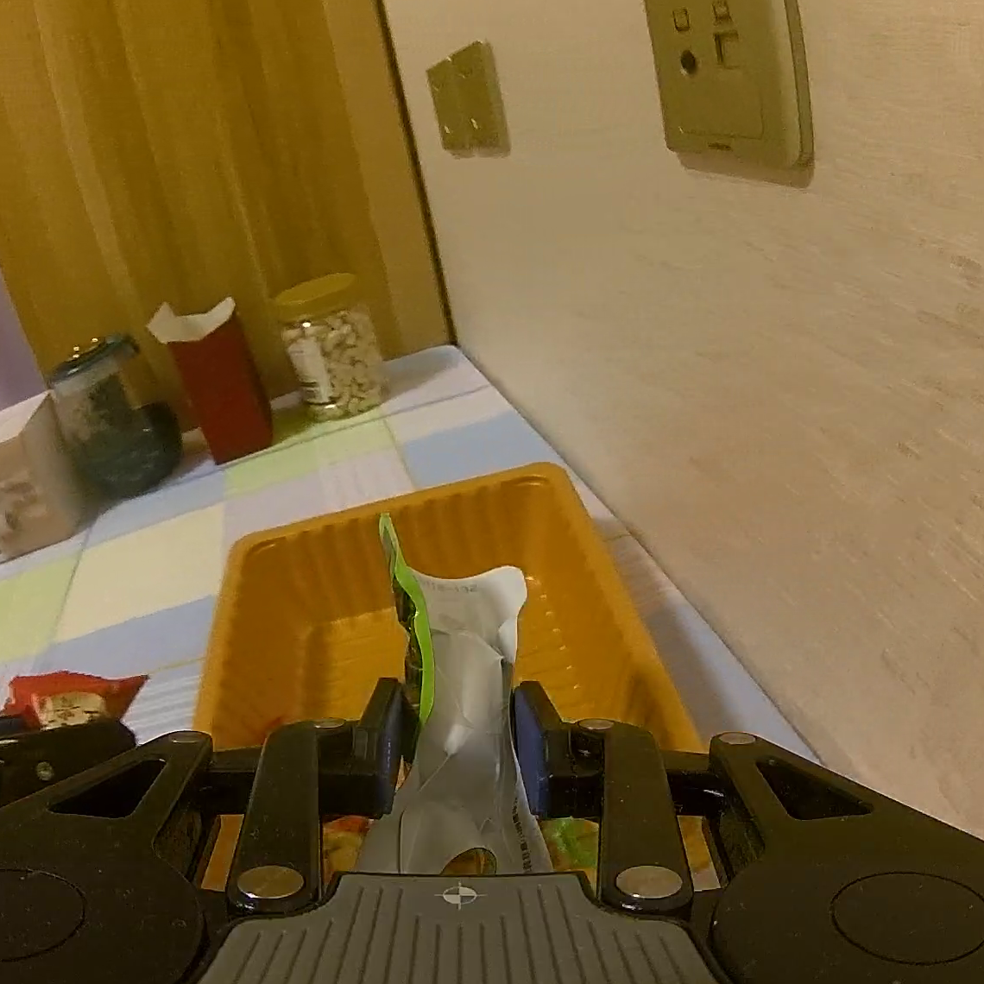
(1) If we cropped this photo down to only its left half, would the red packet at 50,697 still be in it?
Solution: Yes.
(2) Does a leftward nudge carry the orange tray at 304,631 away from the centre or toward the centre of the image?
Solution: Away from the centre.
(3) Which is nearer to bumping into the top border of the picture: the nut jar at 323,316 or the red packet at 50,697?
Solution: The nut jar.
